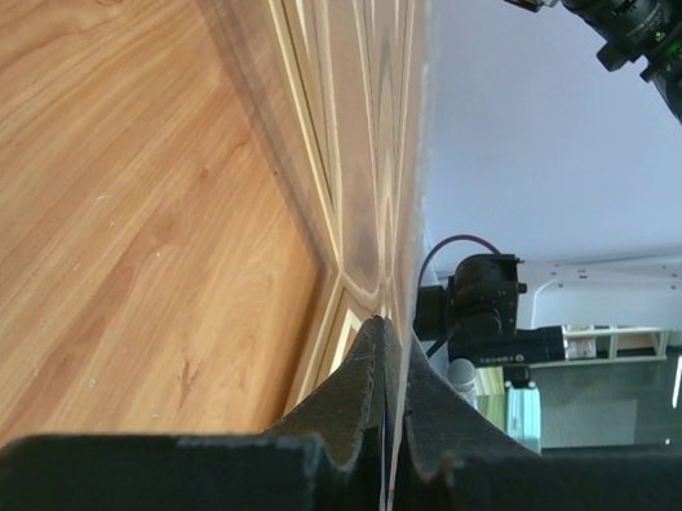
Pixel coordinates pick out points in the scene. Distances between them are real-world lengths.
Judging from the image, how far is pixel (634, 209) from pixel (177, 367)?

805 mm

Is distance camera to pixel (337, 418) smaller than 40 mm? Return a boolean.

False

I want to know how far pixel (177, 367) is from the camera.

271 mm

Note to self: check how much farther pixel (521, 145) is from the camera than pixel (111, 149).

563 mm

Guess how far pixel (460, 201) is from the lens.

901 mm

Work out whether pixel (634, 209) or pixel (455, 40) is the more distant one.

Pixel (634, 209)

